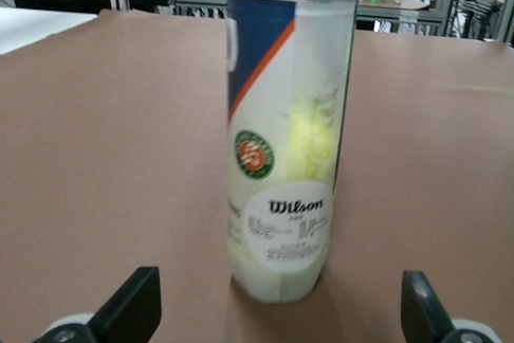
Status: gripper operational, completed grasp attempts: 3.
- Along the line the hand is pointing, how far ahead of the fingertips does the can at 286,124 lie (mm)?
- Around 58 mm
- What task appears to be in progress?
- Approaching a container, possibly to grasp it.
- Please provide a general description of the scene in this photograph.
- A clear cylindrical container with a Wilson label and a bright yellow-green interior stands on a brown surface. Two dark gripper fingers are visible at the lower left and lower right edges. Some cluttered equipment or furniture can be seen in the background at the top.
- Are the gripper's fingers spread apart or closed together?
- The gripper's fingers are spread apart.
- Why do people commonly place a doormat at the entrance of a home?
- People commonly place a doormat there so that dirt and moisture can be wiped from shoes before entering.
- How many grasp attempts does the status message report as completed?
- The status message reports 3 completed grasp attempts.
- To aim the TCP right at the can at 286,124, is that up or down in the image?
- Up
